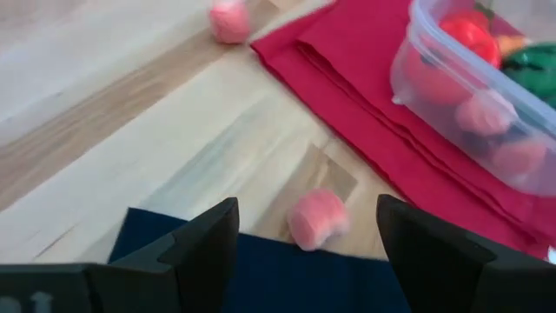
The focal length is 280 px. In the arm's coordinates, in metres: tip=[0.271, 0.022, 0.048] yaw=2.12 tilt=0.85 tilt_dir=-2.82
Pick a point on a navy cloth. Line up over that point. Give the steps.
Navy cloth: pixel (290, 281)
Spot straight below the gripper: (273, 237)
Gap right in the image: about 0.010 m
Gap up in the image: about -0.022 m
Image right, in the arm's axes = (cos(yaw), sin(yaw)) = (cos(2.12), sin(2.12)) = (-0.522, 0.853)
Image up, in the arm's axes = (-sin(yaw), cos(yaw)) = (-0.853, -0.522)
Move = gap right * image right + gap up * image up = 0.010 * (-0.522, 0.853) + (-0.022) * (-0.853, -0.522) = (0.014, 0.020) m
Goal = tip + move = (0.271, 0.022) + (0.014, 0.020) = (0.285, 0.042) m
Distance to move = sqrt(0.014^2 + 0.020^2) = 0.024 m
Already lined up (within 0.02 m)? 0.024 >= 0.02, so no
